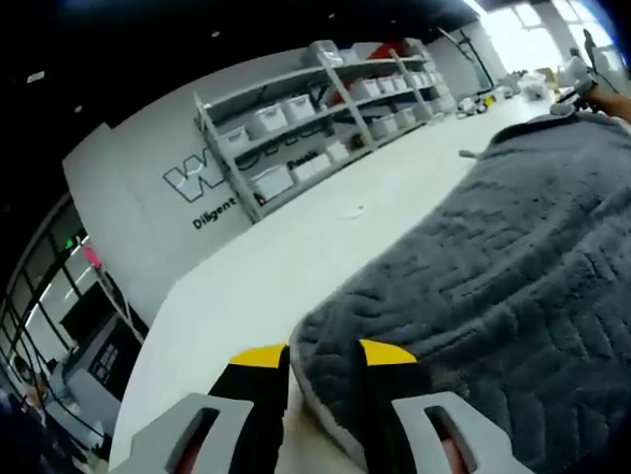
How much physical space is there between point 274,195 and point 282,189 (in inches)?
4.48

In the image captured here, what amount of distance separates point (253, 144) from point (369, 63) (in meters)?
2.084

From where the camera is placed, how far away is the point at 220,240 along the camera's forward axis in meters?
2.350

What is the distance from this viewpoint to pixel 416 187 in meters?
0.333

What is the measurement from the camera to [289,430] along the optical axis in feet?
0.319

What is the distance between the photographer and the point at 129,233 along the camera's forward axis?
70.72 inches

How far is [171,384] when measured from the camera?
0.182 meters

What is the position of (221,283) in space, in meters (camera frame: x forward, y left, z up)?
(0.420, 0.187, -0.092)

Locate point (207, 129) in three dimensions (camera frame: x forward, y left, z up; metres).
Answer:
(2.153, 1.207, 1.201)

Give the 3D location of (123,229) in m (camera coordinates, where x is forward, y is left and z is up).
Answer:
(1.750, 1.991, 0.090)

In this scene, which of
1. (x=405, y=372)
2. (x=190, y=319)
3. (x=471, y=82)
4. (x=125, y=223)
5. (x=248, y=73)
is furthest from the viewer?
(x=471, y=82)

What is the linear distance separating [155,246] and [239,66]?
2.448 metres

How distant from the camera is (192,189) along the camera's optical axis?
2178 millimetres

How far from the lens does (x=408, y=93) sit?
3.170 meters

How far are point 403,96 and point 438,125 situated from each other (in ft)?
10.172

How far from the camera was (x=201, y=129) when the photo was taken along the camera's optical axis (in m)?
2.144

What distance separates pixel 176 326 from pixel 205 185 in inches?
88.43

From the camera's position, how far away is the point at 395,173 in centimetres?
47.4

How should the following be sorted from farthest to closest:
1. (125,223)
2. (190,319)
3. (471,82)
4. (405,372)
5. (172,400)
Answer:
(471,82)
(125,223)
(190,319)
(172,400)
(405,372)

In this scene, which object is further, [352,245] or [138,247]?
[138,247]

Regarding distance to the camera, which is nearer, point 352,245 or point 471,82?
point 352,245

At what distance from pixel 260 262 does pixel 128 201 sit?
235.8 centimetres

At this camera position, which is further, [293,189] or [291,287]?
[293,189]
